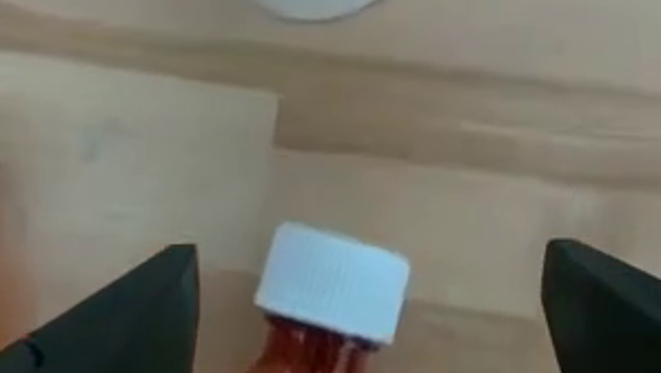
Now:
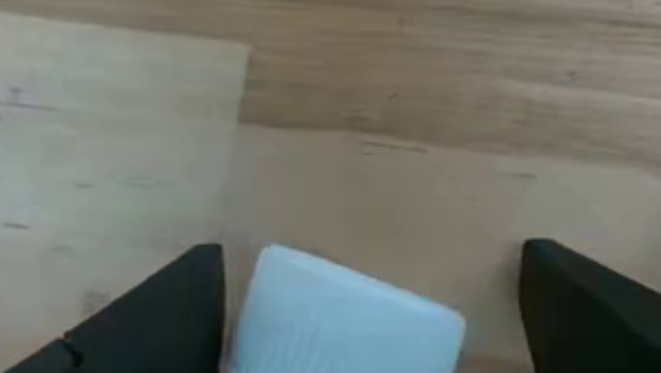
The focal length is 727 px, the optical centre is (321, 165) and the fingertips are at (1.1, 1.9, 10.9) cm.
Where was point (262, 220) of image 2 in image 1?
[289, 213]
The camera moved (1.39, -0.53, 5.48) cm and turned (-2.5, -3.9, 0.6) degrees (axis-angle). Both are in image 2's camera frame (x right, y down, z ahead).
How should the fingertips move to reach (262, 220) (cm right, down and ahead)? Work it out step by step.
Same point in image 1: (289, 213)
Lens distortion: small
With the camera's turn undone = (289, 213) rotated by (2.5, 3.9, -0.6) degrees = (339, 181)
Disparity in x = 339 - 262 = 77 px
Pixels from centre = 339 - 321 = 18 px
Depth = (focal length · move right - pixels from centre · move ahead) / disparity = (727 · 1.39 - 18 · 5.48) / 77 = (1010.53 - 98.64) / 77 = 911.89 / 77 = 11.8 cm
Right of the camera = (x - centre x) · depth / focal length = (262 - 321) · 11.8 / 727 = -1.0 cm
Down from the camera = (y - centre y) · depth / focal length = (220 - 165) · 11.8 / 727 = 0.9 cm
From the fingertips = (right, down, depth) - fingertips = (-1.0, 0.9, 11.8) - (1.1, 1.9, 10.9) = (-2.1, -1.0, 0.9) cm
Is that point where the fingertips would close? maybe
